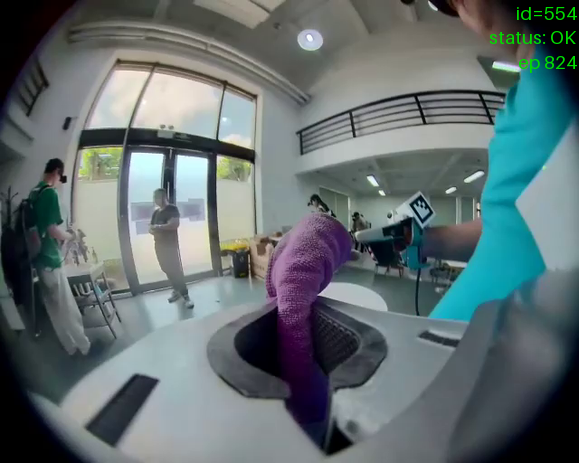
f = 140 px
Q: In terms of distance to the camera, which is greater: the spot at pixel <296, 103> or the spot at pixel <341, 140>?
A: the spot at pixel <296, 103>
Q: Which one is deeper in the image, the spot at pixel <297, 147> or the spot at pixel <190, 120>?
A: the spot at pixel <297, 147>
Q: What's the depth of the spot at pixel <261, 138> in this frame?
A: 2.65 m
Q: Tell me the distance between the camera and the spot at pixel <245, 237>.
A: 2.92 m
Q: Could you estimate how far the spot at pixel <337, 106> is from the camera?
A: 2.51 m
